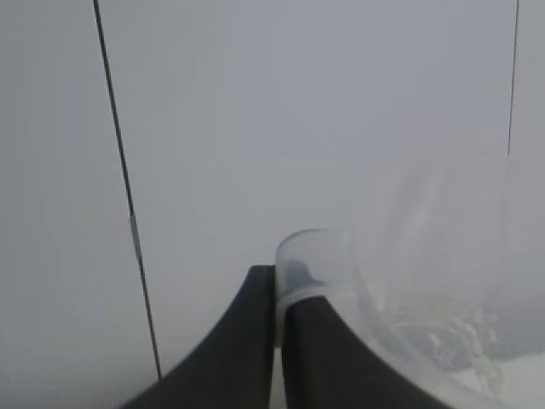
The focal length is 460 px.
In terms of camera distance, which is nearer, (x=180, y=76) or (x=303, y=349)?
(x=303, y=349)

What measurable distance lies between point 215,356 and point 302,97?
0.367 meters

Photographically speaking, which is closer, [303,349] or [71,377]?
[303,349]

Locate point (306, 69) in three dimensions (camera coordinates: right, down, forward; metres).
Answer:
(0.031, -0.121, 0.417)

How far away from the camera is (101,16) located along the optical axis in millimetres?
372

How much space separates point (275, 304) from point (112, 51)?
0.338 metres

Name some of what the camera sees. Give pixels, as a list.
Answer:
- rice scoop [413, 298]

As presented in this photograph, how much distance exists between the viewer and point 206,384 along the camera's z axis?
71 mm

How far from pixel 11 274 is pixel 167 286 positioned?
13.3 cm

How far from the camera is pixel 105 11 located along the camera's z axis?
0.371 metres

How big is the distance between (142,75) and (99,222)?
0.442 ft

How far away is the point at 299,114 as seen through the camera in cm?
42.8

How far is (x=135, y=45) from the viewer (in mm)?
383

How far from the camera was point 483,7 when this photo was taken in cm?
42.6

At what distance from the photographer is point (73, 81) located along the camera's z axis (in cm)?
38.3

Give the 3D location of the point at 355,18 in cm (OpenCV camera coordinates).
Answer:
(7.3, -16.4, 40.9)

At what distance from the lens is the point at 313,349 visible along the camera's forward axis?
82 mm
